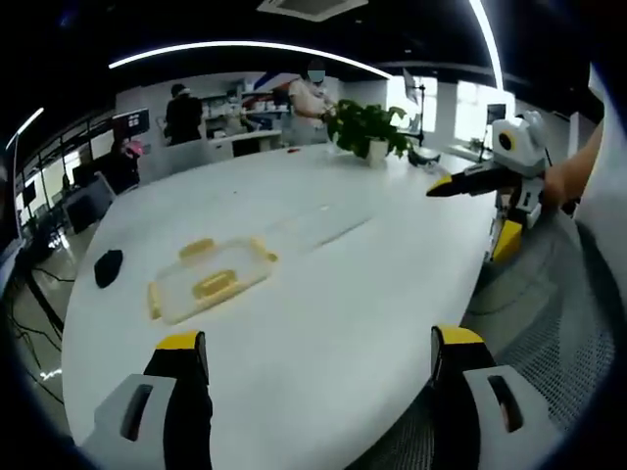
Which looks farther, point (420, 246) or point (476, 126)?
point (476, 126)

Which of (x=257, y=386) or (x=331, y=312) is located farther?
(x=331, y=312)

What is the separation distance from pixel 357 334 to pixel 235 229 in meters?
0.295

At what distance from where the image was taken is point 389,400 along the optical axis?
13.3 cm

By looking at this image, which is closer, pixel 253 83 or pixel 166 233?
pixel 166 233

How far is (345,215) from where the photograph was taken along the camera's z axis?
1.406 ft

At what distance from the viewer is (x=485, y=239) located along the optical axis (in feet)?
1.153

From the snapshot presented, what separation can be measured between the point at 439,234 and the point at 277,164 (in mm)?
701

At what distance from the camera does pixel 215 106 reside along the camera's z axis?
3491 millimetres

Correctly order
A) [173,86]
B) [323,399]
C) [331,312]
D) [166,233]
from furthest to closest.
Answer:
[173,86] > [166,233] > [331,312] > [323,399]

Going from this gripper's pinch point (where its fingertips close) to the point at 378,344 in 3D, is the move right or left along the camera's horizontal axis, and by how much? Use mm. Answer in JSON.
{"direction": "right", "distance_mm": 64}

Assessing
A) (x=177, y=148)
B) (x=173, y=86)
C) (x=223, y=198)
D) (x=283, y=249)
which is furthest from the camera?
(x=173, y=86)

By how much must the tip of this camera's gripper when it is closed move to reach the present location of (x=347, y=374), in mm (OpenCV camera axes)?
(29, 78, 37)

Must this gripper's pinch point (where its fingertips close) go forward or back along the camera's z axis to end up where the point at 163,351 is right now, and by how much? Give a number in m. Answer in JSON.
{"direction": "back", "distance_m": 0.062}

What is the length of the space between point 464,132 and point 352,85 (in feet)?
12.014

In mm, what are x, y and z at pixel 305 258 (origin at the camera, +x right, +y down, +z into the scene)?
(-20, 33, 312)

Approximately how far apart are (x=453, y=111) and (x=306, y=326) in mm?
6030

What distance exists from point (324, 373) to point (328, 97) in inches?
82.43

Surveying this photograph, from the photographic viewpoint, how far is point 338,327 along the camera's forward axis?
0.208m

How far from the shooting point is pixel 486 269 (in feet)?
0.918

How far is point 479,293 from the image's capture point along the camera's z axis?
0.238 meters

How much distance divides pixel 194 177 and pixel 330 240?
735 millimetres

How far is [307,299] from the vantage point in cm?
24.3

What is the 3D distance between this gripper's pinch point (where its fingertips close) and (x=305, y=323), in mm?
100

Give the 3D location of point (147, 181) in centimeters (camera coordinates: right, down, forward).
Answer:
(-88.6, -28.1, 77.5)

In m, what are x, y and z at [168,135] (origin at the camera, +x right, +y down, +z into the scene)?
(-1.711, -1.147, 1.708)

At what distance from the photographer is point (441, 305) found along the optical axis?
22.4 centimetres
